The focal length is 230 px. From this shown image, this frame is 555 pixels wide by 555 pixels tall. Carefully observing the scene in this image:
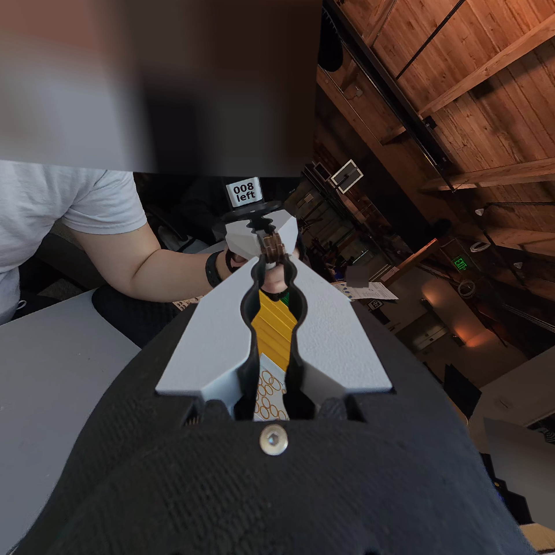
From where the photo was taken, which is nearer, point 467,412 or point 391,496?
point 391,496

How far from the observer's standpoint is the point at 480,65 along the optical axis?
7.958 ft

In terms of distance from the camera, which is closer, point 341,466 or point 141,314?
point 341,466

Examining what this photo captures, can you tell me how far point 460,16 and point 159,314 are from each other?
12.183 ft

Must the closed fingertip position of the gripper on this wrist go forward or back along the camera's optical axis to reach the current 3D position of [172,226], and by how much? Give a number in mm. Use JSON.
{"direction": "forward", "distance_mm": 957}

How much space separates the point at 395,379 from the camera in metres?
0.066

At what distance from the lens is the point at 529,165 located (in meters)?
2.727

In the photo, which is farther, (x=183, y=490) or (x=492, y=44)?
(x=492, y=44)

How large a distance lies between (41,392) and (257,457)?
354 mm

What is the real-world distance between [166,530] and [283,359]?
0.629 meters

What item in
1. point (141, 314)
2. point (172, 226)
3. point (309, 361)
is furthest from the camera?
point (172, 226)

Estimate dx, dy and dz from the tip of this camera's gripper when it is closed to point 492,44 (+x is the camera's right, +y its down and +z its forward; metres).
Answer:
(2.040, -2.193, 2.056)

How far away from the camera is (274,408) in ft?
1.781

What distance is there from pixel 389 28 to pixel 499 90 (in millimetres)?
1576

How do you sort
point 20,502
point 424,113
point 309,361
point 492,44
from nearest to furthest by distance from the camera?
point 309,361 → point 20,502 → point 492,44 → point 424,113

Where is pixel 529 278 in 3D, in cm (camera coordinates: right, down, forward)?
(471.0, 1.4, 435.8)

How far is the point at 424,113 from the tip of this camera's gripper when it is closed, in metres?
4.214

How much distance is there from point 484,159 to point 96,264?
4634 mm

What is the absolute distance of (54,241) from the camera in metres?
0.534

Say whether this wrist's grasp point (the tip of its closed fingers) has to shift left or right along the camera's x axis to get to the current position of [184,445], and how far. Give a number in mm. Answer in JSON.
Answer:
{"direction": "left", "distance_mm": 18}

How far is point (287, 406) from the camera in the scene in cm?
55.8

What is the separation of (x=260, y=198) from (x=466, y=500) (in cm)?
29.3

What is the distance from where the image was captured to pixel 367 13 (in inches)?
119.23

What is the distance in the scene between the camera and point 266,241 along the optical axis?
0.490 ft

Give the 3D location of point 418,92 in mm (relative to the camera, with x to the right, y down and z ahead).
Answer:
(2010, -2630, 3308)

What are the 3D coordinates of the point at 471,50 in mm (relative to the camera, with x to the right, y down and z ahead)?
(1982, -2318, 2374)

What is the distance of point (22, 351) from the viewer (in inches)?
10.91
